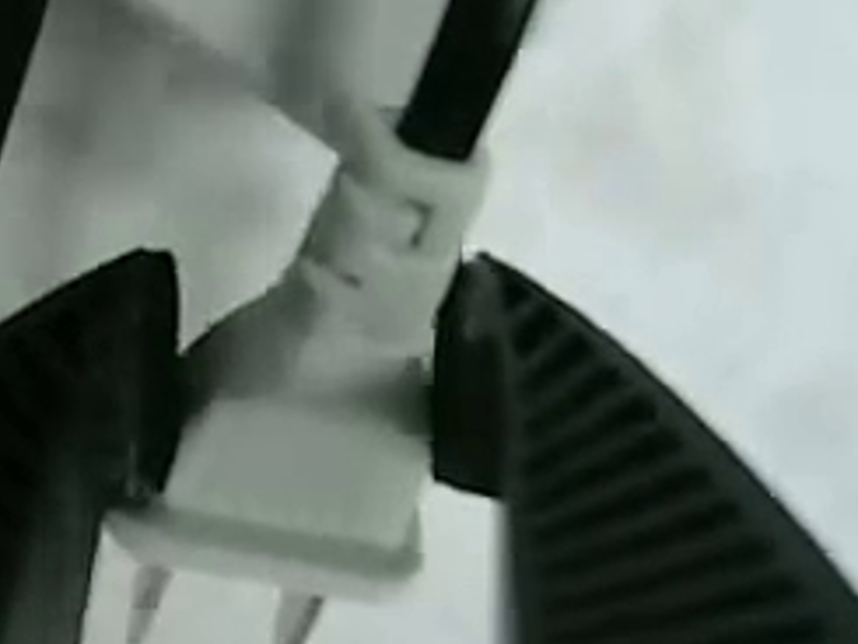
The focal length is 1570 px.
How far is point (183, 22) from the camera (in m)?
0.11
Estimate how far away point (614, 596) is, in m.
0.09
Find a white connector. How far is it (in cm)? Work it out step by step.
Position in the image: (302, 470)
Edge pixels: (195, 349), (427, 455)
Span in the image = sqrt((427 - 195)**2 + (455 - 349)**2) = 255 px
Actual span ~ 2.0 cm
Depth = focal length * actual span / span in the image = 1570 * 2.0 / 255 = 12.3 cm
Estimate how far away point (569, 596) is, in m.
0.09
